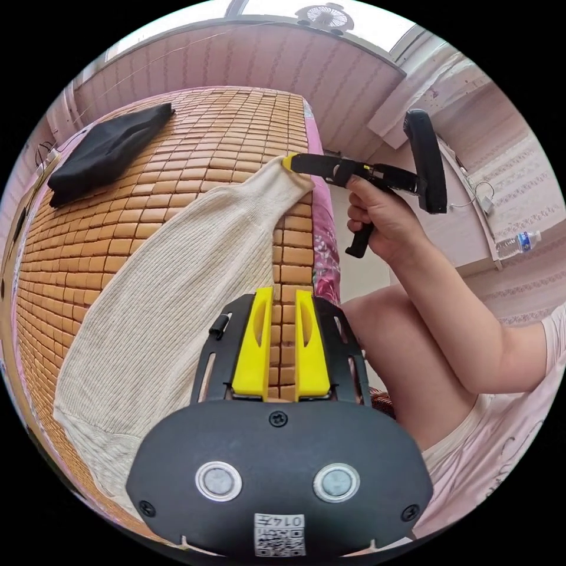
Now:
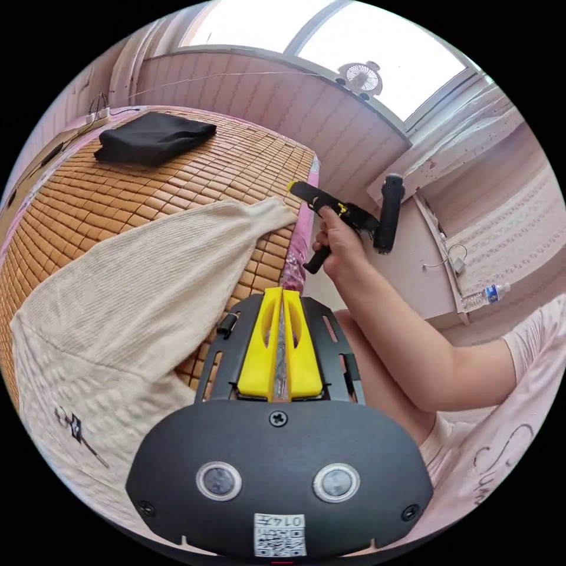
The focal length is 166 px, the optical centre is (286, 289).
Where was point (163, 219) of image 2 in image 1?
[140, 248]
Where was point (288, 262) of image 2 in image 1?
[317, 250]
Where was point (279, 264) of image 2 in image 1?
[307, 258]
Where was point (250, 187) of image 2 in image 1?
[237, 159]
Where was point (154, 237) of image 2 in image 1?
[140, 279]
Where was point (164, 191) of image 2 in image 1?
[131, 209]
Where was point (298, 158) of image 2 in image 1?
[284, 106]
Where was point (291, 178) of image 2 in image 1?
[286, 133]
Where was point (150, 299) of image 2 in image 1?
[169, 361]
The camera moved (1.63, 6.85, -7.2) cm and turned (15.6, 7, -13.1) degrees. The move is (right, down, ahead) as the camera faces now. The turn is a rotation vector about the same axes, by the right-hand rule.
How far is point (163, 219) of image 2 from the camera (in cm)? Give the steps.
Same point in image 1: (140, 248)
Lens distortion: too large to triangulate
Depth by eye: about 22.4 cm
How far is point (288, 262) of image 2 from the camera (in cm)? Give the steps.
Same point in image 1: (317, 250)
Lens distortion: small
Without the rotation = (317, 250) rotated by (-15.6, -7, 13.1) degrees = (299, 301)
Parallax in y = 301 - 262 = 39 px
Pixels from centre = 301 - 289 = 12 px
Depth = (focal length * move down - pixels from centre * move ahead) / parallax = (166 * 6.85 - 12 * (-7.2)) / 39 = (1137.1 - (-86.4)) / 39 = 1223.5 / 39 = 31.4 cm
